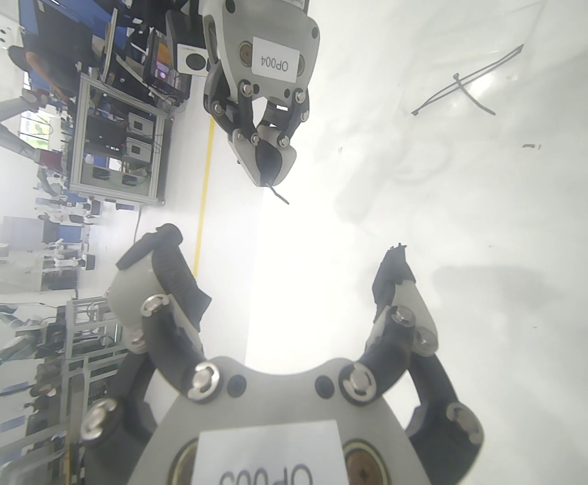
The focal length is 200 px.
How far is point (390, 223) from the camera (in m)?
0.280
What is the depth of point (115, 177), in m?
2.537
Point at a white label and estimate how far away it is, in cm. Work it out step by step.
Location: (305, 453)
Opposite edges: (197, 452), (342, 452)
Apparent size = 342 − 197 = 145 px
True size ≈ 3.4 cm
Depth = focal length × true size ÷ apparent size = 200 × 3.4 ÷ 145 = 4.7 cm
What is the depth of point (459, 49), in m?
0.239
